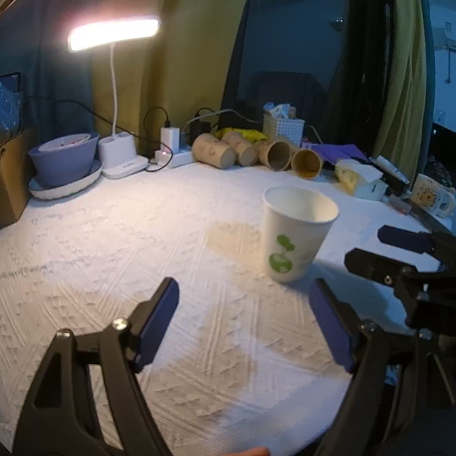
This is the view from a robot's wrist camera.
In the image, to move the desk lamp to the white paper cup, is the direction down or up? Down.
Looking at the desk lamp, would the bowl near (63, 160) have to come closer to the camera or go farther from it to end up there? Farther.
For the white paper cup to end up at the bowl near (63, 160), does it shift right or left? Left.
